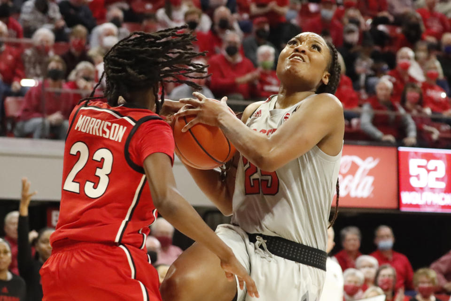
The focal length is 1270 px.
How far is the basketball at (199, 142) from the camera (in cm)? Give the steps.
Opposite edges: (175, 150), (236, 149)
Actual size ≈ 27.7 cm
Size in the image = √((236 - 175)² + (150 - 149)²) = 61 px
Depth = focal length × actual size / size in the image = 1270 × 27.7 / 61 = 576.7 cm
